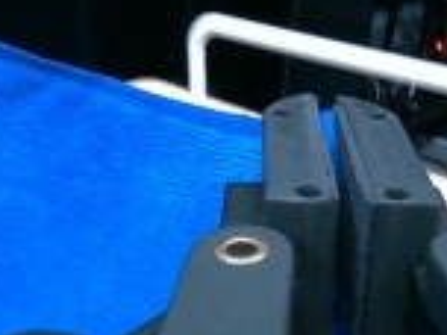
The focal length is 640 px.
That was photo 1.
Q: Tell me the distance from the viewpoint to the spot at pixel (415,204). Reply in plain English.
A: As far as I can tell, the spot at pixel (415,204) is 0.08 m from the camera.
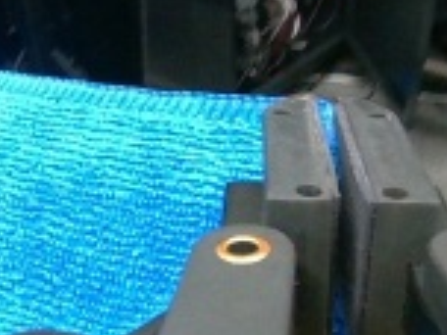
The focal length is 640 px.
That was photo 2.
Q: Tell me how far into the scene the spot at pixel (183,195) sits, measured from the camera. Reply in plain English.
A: The camera depth at the spot at pixel (183,195) is 0.14 m.
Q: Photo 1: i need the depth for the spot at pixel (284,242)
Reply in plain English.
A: From the lens, the spot at pixel (284,242) is about 0.07 m away.
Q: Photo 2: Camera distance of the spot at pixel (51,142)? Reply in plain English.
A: In camera coordinates, the spot at pixel (51,142) has a depth of 0.16 m.
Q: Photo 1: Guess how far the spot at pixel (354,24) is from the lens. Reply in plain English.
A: The spot at pixel (354,24) appears at a camera distance of 1.62 m.
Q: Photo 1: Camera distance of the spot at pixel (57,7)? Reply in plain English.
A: As far as I can tell, the spot at pixel (57,7) is 1.43 m from the camera.
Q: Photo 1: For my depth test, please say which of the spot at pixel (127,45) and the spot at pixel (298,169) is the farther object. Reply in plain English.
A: Of the spot at pixel (127,45) and the spot at pixel (298,169), the more distant from the viewpoint is the spot at pixel (127,45).
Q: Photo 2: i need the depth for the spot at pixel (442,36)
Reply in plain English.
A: The spot at pixel (442,36) has a depth from the camera of 1.90 m.
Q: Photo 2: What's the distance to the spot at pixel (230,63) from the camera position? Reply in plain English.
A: The spot at pixel (230,63) has a depth from the camera of 1.57 m.
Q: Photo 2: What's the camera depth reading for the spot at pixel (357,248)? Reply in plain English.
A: The camera's distance to the spot at pixel (357,248) comes out to 0.08 m.
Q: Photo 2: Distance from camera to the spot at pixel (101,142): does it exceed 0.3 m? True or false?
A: False
